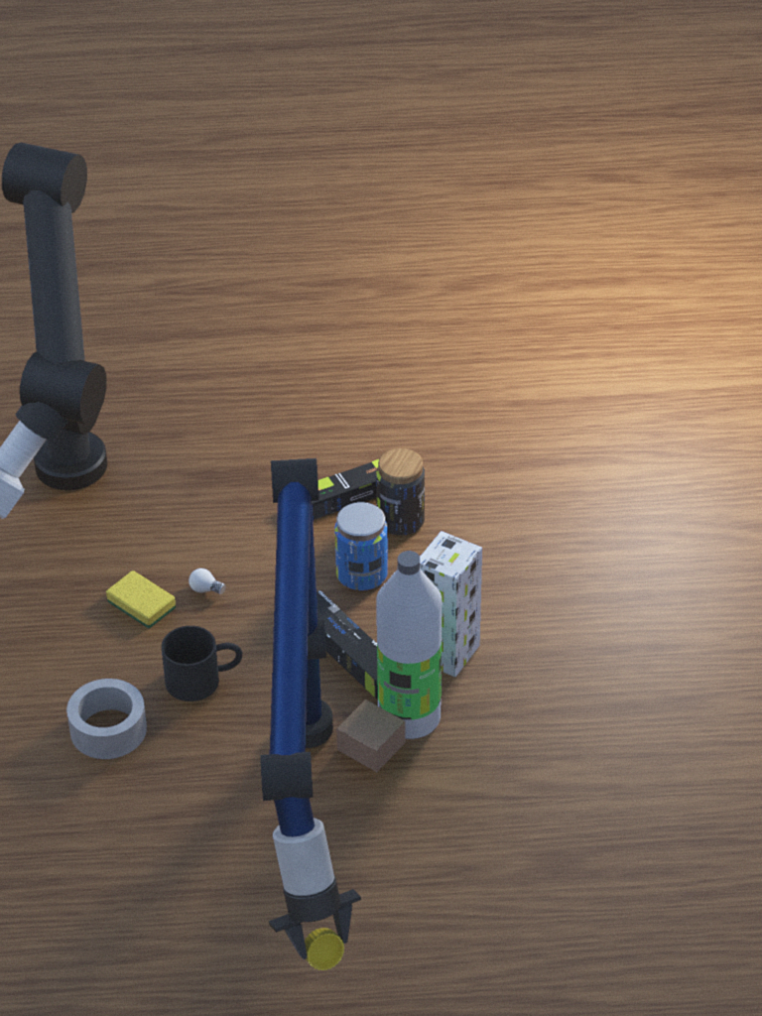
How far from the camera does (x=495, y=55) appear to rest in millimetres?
4517

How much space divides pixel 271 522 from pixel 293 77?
122.9 cm

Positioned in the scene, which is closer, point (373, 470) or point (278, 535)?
point (278, 535)

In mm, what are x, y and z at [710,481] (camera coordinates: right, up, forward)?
(514, 41, 3632)

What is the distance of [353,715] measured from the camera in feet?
10.591

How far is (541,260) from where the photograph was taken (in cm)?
404.5

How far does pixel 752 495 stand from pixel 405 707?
733 mm

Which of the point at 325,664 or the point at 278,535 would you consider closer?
the point at 278,535

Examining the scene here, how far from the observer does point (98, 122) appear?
436.5 cm

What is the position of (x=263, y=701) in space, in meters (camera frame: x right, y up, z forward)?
(-0.167, -0.276, 3.310)

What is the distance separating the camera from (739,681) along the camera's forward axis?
3.329 meters

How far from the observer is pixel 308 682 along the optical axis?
3.171 metres

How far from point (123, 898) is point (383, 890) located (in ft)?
1.122

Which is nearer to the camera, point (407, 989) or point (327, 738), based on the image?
point (407, 989)

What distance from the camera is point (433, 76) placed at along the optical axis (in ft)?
14.647

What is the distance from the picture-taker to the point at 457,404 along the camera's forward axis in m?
3.772

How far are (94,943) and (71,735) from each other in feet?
1.132
